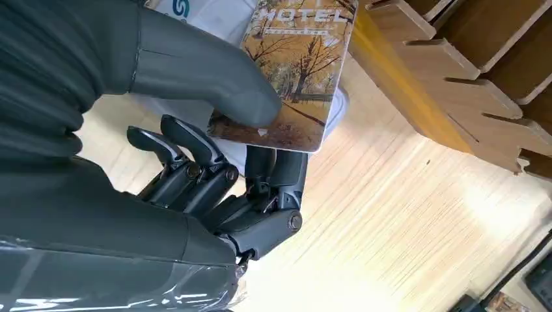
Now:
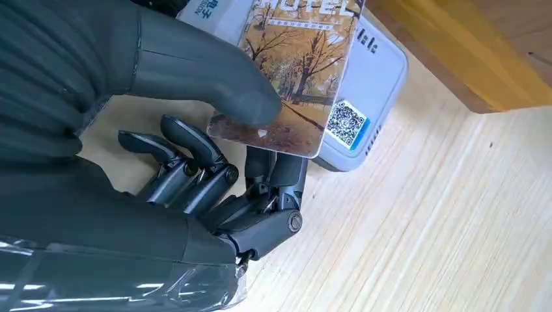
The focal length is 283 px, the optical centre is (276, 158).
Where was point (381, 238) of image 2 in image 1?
[305, 230]
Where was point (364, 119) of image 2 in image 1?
hidden
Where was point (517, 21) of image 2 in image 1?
[436, 88]
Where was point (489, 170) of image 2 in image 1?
[421, 183]
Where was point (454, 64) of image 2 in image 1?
[399, 95]
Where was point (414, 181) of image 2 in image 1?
[345, 188]
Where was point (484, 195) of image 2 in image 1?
[410, 203]
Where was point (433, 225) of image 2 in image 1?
[356, 223]
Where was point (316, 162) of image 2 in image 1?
hidden
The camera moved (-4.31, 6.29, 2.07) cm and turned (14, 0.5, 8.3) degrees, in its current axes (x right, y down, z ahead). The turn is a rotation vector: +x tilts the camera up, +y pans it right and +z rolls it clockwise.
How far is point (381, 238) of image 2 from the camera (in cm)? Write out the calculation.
Match in image 1: (305, 230)
Lens distortion: small
Corrected for the turn = (305, 230) rotated by (-14, -0.5, -8.3) degrees = (322, 304)
Disparity in y = 304 - 238 = 66 px
Pixels from centre = 304 - 158 = 146 px
Depth = (focal length * move down - pixels from centre * move ahead) / disparity = (283 * 6.29 - 146 * 2.07) / 66 = (1780.07 - 302.22) / 66 = 1477.85 / 66 = 22.4 cm
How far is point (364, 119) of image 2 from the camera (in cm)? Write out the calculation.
Match in image 1: hidden, so can't triangulate
Depth by eye ~ 17.9 cm
